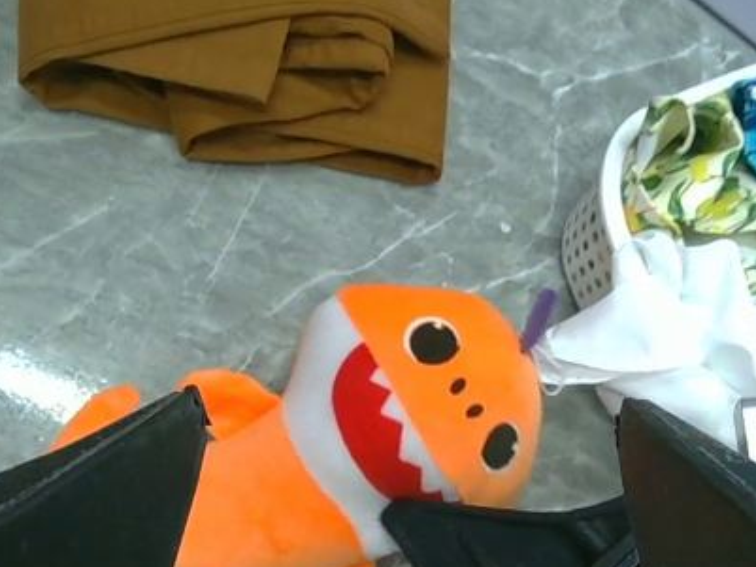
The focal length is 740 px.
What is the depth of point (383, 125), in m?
0.403
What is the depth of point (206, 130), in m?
0.360
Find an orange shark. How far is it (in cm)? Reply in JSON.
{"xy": [410, 400], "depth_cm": 30.0}
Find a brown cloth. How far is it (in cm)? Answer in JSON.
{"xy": [255, 14], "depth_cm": 34.3}
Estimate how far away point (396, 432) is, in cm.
29.7
